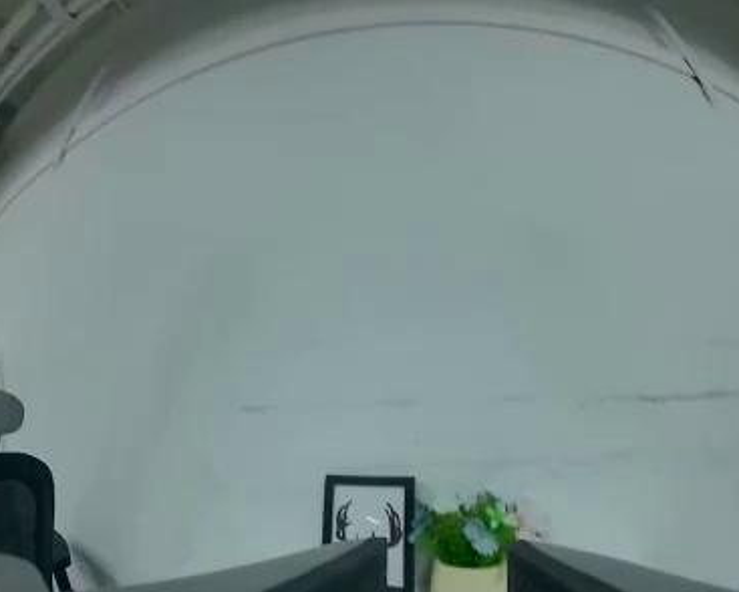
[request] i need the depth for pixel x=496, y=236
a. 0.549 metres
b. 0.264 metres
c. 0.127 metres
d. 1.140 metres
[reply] a
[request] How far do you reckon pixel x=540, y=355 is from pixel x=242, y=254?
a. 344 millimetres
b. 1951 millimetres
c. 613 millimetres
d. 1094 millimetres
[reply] c
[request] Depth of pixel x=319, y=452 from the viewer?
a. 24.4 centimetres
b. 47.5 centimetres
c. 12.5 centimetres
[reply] b
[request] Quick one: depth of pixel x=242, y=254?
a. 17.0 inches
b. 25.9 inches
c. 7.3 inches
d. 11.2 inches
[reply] b
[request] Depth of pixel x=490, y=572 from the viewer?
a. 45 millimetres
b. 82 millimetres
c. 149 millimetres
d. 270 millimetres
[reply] d
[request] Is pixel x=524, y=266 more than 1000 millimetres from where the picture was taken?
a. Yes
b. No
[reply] b
